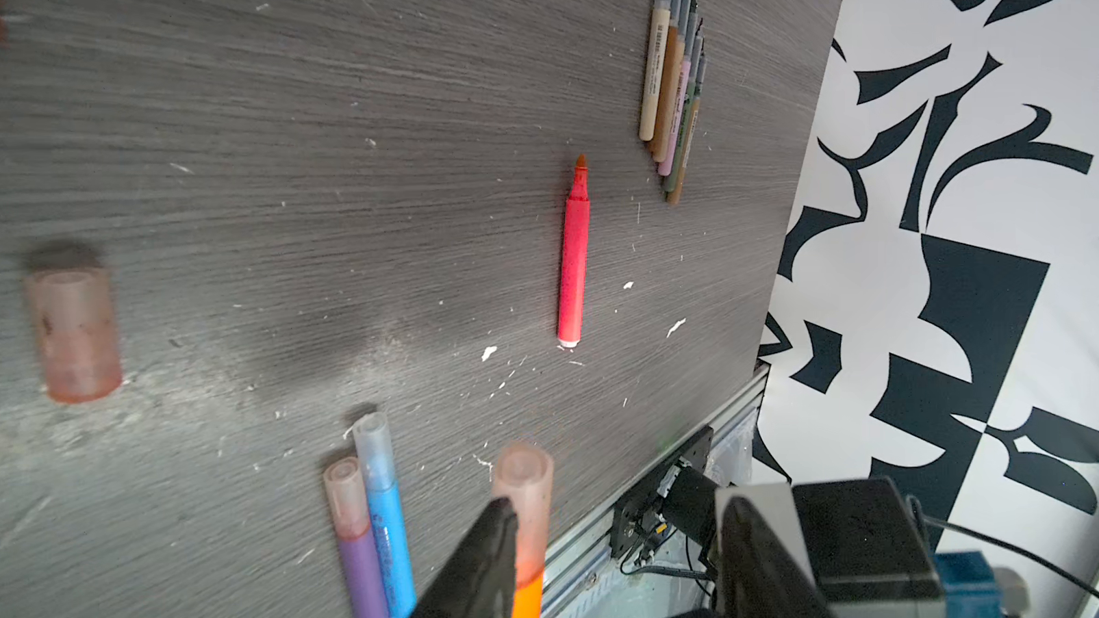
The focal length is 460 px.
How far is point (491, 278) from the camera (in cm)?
26.3
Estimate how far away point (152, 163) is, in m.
0.14
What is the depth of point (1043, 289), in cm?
54.5
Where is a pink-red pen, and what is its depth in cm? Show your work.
Location: (573, 272)
Opposite edges: (568, 347), (580, 155)
Apparent size = sqrt((580 - 568)^2 + (347 - 155)^2) = 192 px
Actual size ≈ 12.0 cm
Distance = focal length * actual size / apparent size = 460 * 12.0 / 192 = 28.8 cm
